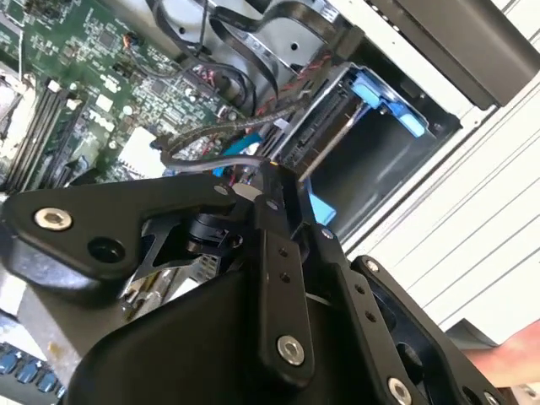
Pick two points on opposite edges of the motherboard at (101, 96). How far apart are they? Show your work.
Real size: about 20.0 cm
Endpoints: (20, 96), (219, 96)
Size in pixels = 219 - 20 = 199 px
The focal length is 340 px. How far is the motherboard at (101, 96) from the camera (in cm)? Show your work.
Distance = focal length * real size / size in pixels = 340 * 20.0 / 199 = 34.2 cm
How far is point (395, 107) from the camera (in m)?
0.20
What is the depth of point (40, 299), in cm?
6.5
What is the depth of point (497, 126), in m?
0.33
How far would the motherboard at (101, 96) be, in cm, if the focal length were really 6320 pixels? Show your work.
Distance = focal length * real size / size in pixels = 6320 * 20.0 / 199 = 635.2 cm
